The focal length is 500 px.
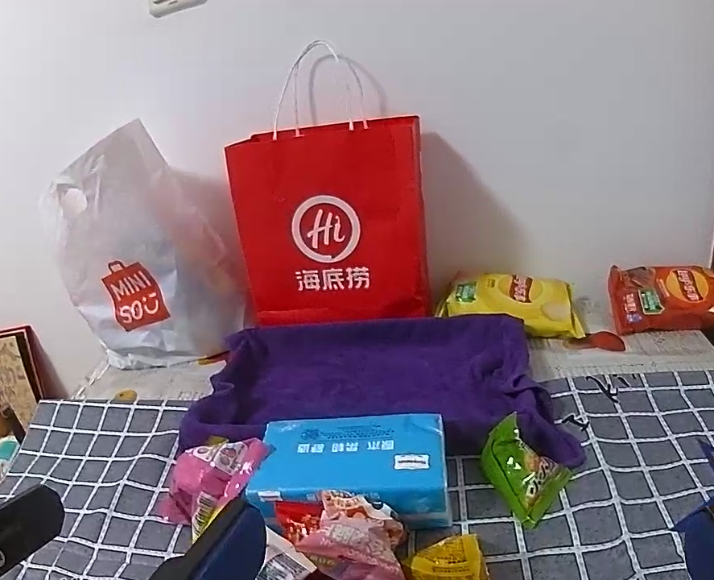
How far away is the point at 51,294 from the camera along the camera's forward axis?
2.702ft

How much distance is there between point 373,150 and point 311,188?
0.277 feet

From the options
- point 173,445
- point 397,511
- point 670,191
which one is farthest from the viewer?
point 670,191

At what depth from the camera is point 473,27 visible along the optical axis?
0.572 meters

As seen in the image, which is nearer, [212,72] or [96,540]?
[96,540]

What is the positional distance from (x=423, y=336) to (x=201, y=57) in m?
0.498

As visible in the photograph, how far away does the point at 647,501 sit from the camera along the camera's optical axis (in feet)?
1.064

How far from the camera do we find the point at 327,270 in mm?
618

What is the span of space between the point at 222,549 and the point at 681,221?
2.496ft

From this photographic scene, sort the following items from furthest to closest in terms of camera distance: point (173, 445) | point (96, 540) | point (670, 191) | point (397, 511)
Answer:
point (670, 191) → point (173, 445) → point (96, 540) → point (397, 511)

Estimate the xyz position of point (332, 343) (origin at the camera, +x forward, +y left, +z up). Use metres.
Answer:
(0.621, 0.032, -0.066)

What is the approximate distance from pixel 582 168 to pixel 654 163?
0.369ft

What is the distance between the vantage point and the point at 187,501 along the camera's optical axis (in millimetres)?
368

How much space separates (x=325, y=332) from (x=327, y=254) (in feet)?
0.319

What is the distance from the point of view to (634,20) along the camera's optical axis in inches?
20.76

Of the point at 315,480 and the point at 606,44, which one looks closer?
the point at 315,480

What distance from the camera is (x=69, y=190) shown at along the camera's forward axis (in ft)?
1.736

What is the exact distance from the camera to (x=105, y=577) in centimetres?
33.9

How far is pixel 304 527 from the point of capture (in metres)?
0.332

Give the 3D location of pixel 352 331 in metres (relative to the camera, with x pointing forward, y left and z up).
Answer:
(0.618, 0.006, -0.051)

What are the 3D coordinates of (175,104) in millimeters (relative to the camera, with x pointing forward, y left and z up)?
(658, 274, 272)

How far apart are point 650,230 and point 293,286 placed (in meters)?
0.519

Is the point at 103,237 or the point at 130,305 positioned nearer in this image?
the point at 103,237
